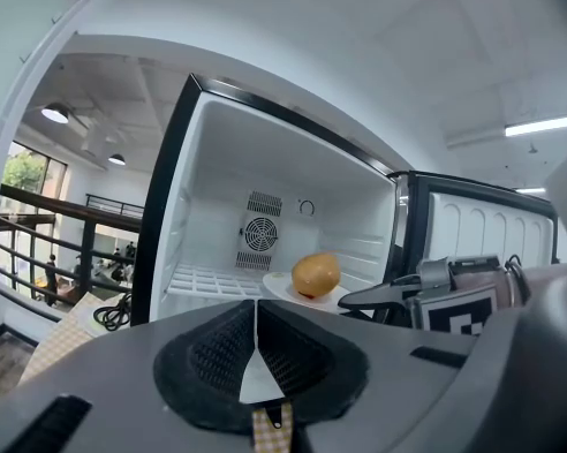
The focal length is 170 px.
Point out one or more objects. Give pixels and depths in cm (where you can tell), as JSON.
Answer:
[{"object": "wire shelf", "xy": [202, 281]}, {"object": "food", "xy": [315, 274], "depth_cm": 25.2}, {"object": "fan vent", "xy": [258, 234], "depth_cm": 42.2}, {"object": "black cable", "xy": [116, 315]}]

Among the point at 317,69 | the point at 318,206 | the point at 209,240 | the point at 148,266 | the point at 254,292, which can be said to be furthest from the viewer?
the point at 317,69

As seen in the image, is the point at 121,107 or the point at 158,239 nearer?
the point at 158,239

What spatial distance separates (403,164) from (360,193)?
7.558 feet

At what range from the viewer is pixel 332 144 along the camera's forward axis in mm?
246

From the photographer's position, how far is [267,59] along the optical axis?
0.999 m

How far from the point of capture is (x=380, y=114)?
5.457 feet

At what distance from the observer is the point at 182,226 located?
0.264 metres

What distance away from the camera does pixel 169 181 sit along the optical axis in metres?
0.149

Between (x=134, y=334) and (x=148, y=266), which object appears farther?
(x=148, y=266)

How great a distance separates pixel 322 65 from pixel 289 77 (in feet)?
1.628

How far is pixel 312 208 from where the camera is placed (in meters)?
0.497

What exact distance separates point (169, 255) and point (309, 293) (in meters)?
0.198

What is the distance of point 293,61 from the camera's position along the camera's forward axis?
1.108 metres

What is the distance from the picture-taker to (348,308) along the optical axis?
20.7 cm

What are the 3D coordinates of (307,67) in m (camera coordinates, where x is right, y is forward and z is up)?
(0.255, 1.174, 1.356)

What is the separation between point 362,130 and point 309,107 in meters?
0.606

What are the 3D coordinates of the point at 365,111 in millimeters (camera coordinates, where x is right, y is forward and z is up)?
(881, 1526, 1153)
